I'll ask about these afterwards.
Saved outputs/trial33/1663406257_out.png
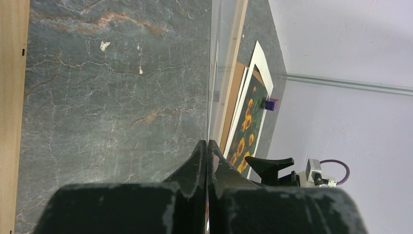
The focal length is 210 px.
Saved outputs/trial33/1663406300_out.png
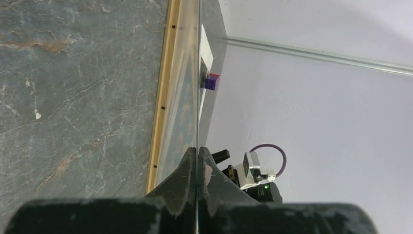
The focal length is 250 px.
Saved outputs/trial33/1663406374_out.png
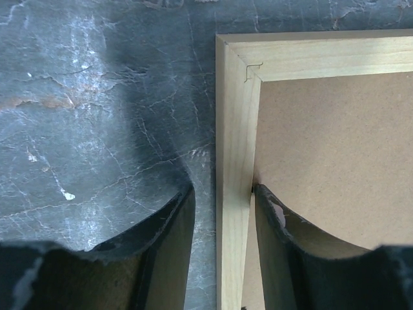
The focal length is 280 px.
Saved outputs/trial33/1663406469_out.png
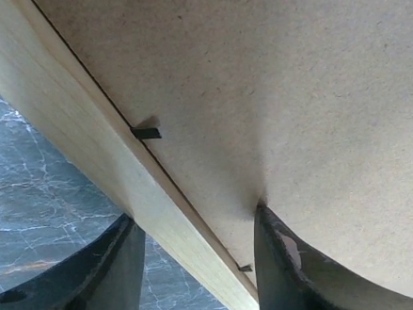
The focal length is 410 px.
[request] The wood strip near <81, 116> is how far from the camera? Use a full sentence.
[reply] The camera is separated from the wood strip near <81, 116> by 0.106m.
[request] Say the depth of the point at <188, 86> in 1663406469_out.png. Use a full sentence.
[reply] The point at <188, 86> in 1663406469_out.png appears at a camera distance of 0.106m.
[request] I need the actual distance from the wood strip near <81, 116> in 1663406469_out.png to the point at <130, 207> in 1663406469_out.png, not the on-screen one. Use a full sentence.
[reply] Going straight from the wood strip near <81, 116> in 1663406469_out.png to the point at <130, 207> in 1663406469_out.png covers 0.044m.
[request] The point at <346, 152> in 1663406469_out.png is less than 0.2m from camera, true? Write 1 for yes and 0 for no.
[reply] 1
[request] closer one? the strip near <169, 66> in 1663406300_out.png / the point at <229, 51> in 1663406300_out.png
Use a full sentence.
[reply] Comparing how far the strip near <169, 66> in 1663406300_out.png and the point at <229, 51> in 1663406300_out.png are from the camera, the nearer is the strip near <169, 66> in 1663406300_out.png.
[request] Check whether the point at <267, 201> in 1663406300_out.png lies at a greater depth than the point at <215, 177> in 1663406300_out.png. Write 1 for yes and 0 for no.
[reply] 1
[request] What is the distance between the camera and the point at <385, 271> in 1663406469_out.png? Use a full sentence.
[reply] The photo places the point at <385, 271> in 1663406469_out.png at a depth of 0.215m.
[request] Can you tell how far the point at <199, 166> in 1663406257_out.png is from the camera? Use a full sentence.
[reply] From the lens, the point at <199, 166> in 1663406257_out.png is about 0.094m away.
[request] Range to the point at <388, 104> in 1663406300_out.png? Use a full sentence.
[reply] The camera sees the point at <388, 104> in 1663406300_out.png at a depth of 0.972m.
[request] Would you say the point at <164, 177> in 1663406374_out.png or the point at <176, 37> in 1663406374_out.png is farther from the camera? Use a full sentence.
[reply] Ranking the point at <164, 177> in 1663406374_out.png and the point at <176, 37> in 1663406374_out.png by depth, the farther comes out as the point at <164, 177> in 1663406374_out.png.
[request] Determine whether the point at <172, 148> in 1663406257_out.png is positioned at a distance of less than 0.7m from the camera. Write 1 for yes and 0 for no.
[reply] 1
